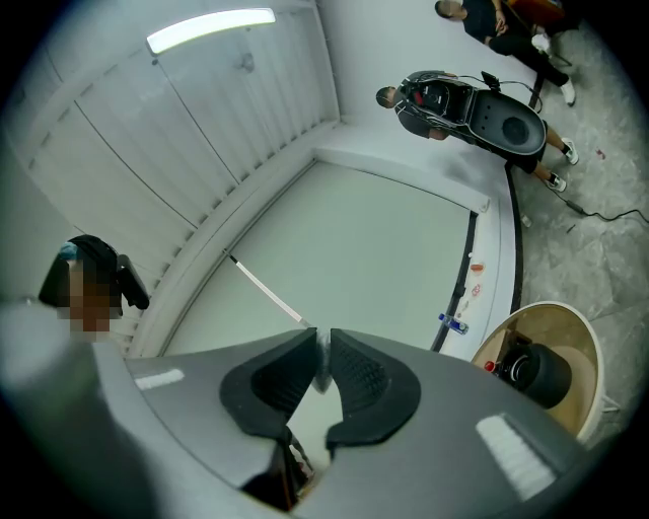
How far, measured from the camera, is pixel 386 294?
3.505ft

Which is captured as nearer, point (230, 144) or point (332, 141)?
point (230, 144)

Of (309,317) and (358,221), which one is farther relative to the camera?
(358,221)

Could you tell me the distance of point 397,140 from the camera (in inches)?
64.77

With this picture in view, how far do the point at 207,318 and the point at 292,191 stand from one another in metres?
1.76

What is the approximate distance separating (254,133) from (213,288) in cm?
185.7

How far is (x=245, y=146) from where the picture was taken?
147.5cm

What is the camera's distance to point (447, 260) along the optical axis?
1066 millimetres

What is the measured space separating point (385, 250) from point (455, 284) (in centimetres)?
63.7

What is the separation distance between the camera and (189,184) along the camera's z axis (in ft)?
3.89

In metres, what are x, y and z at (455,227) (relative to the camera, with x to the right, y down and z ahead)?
(1.234, -0.256, 1.167)

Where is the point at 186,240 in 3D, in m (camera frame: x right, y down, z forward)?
(-1.592, -0.163, 1.409)

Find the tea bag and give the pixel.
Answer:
(325, 373)

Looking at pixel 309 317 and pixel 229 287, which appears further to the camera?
pixel 229 287

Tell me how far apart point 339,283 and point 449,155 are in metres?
2.02

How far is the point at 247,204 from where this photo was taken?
1611 millimetres

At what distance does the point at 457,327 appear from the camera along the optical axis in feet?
2.33

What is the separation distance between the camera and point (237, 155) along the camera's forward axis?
1.46 meters
